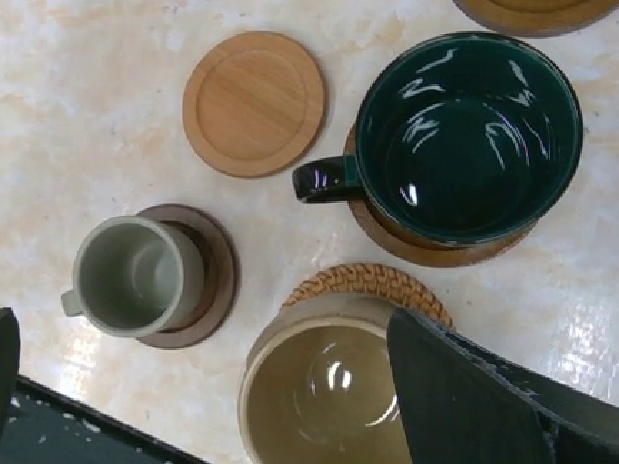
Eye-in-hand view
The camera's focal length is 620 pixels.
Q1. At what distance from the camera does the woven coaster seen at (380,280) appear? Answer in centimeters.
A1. It's 34.5 cm away.

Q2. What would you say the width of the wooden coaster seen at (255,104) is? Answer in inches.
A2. My estimate is 3.5 in.

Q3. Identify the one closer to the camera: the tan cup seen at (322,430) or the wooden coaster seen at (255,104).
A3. The tan cup is nearer.

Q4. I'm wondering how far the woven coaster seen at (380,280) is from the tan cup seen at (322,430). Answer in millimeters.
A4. Best guess: 89 mm.

